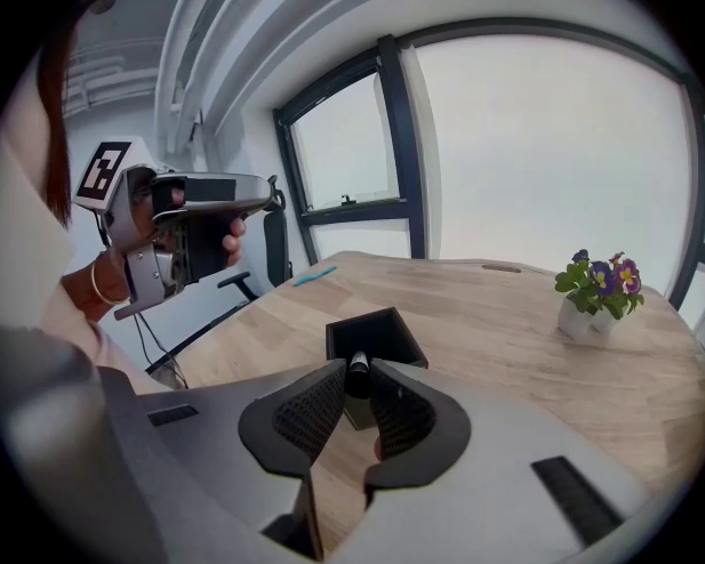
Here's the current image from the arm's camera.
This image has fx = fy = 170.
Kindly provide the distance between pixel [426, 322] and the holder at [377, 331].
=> 0.162 m
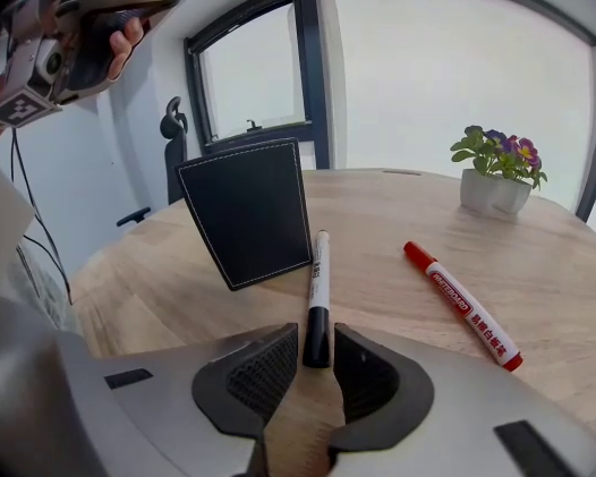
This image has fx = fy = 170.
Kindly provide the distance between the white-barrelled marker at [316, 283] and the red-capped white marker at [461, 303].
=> 0.116 m
